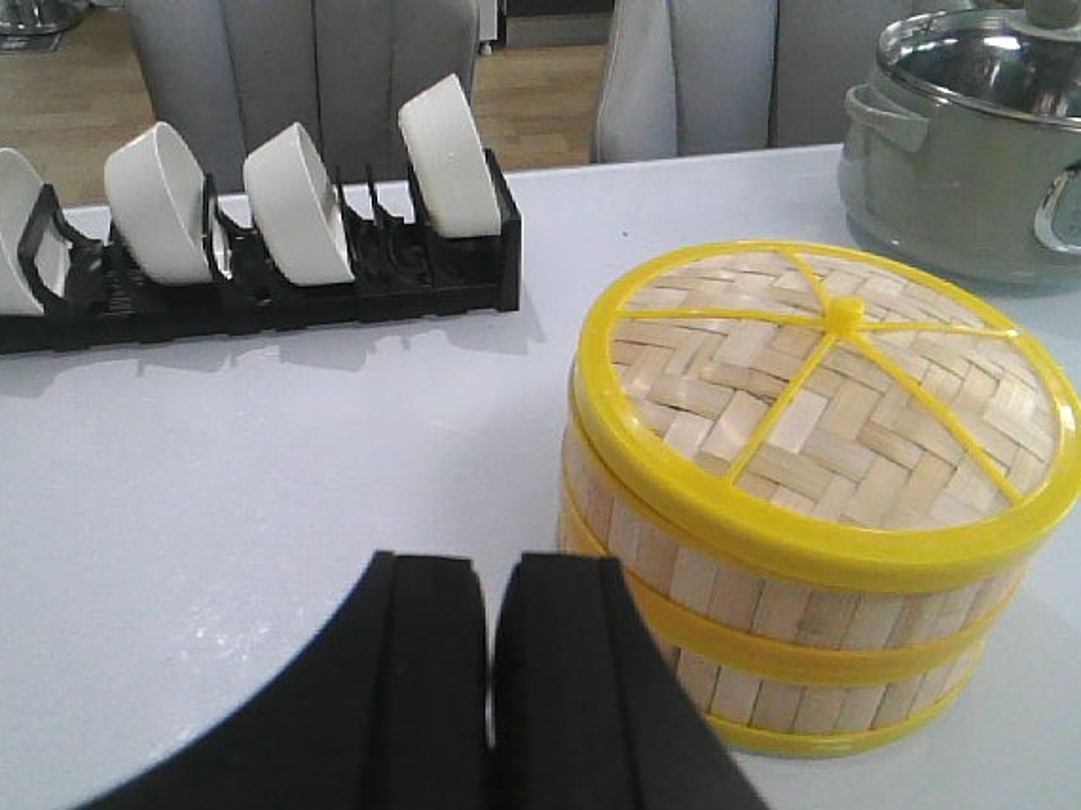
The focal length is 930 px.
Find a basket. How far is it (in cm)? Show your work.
Location: (825, 456)
Edge pixels: (576, 354), (1001, 608)
Apparent size = sqrt((1001 - 576)^2 + (608 - 354)^2) = 495 px
Real size ≈ 20.3 cm
Distance = focal length * real size / apparent size = 930 * 20.3 / 495 = 38.1 cm
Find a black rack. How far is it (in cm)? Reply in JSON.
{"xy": [412, 274], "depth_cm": 71.1}
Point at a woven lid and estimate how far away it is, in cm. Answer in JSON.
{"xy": [835, 418], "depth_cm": 38.3}
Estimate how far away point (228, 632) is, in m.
0.48
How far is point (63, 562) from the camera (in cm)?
51.4
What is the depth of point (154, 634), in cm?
47.8
